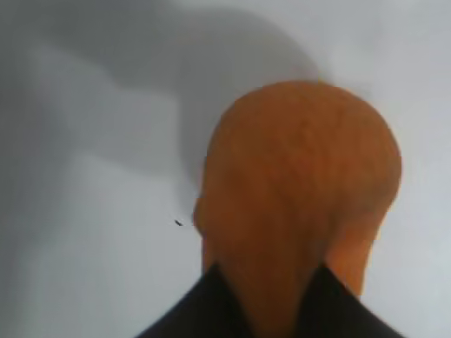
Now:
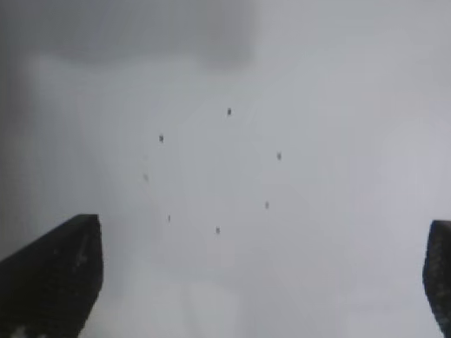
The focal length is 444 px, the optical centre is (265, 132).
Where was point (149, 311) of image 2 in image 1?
out of view
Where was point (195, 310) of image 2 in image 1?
out of view
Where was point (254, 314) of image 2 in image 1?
out of view
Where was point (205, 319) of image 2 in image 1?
out of view
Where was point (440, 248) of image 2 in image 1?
on the gripper
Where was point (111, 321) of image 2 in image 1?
out of view
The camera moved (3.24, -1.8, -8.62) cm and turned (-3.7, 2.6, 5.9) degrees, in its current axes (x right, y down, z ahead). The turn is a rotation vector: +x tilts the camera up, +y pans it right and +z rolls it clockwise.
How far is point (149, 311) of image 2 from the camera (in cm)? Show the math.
Match in image 1: out of view, so can't triangulate
Estimated depth ≈ 30.6 cm
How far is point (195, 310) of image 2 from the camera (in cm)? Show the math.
Match in image 1: out of view, so can't triangulate
Estimated depth ≈ 30.5 cm
